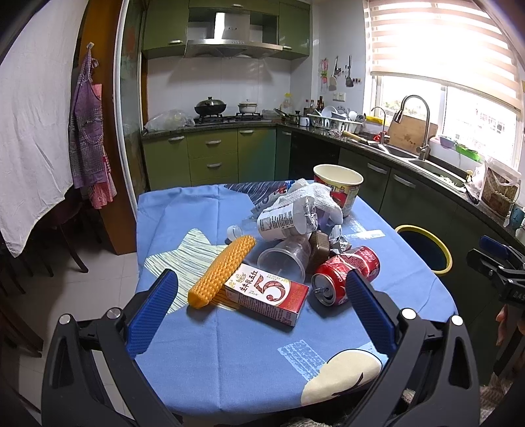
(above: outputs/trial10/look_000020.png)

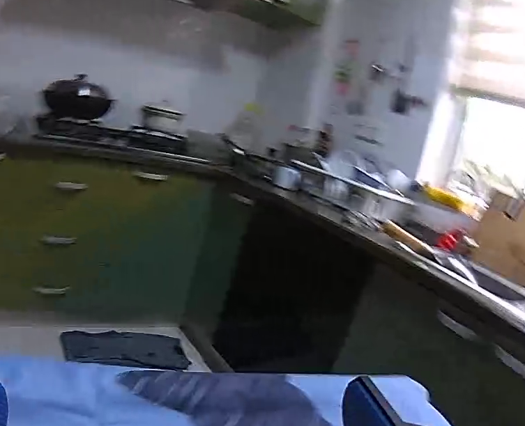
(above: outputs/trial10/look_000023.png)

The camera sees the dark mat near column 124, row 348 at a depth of 165 centimeters.
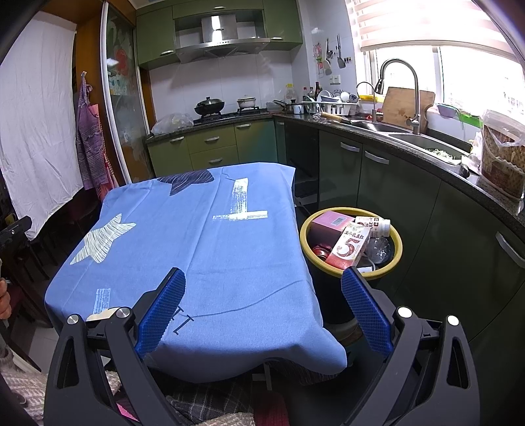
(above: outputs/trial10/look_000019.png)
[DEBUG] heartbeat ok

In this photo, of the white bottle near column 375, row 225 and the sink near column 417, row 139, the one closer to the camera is the white bottle.
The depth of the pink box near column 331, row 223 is 42 centimeters.
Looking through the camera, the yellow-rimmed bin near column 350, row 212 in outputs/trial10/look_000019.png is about 49 centimeters away.
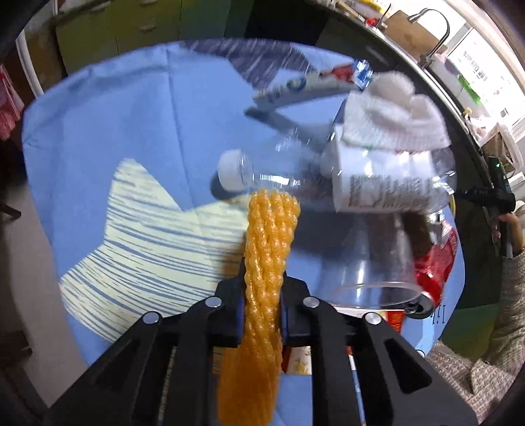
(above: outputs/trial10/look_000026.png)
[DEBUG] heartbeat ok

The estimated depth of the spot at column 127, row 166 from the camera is 14 centimeters.
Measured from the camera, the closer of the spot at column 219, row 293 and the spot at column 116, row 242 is the spot at column 219, row 293.
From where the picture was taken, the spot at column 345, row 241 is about 16 centimeters away.
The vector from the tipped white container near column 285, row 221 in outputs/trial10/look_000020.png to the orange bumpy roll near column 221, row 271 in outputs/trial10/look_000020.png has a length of 12 centimeters.
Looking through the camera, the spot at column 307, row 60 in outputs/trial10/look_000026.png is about 26 centimeters away.
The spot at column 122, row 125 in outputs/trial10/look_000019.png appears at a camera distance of 118 centimeters.
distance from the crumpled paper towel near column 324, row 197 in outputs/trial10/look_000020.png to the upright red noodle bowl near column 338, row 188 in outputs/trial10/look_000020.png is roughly 9 centimeters
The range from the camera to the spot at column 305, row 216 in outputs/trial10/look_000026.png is 16 centimeters.
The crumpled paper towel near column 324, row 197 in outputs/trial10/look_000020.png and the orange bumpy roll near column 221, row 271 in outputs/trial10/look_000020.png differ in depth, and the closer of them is the orange bumpy roll.
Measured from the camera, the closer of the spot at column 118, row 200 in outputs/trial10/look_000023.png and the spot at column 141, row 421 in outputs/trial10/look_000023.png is the spot at column 141, row 421 in outputs/trial10/look_000023.png.
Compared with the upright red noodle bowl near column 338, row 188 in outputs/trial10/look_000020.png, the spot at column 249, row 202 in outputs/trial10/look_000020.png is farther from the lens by 12 centimeters.
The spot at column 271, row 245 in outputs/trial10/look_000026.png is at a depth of 10 centimeters.
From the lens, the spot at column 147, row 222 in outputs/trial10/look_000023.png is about 171 centimeters away.
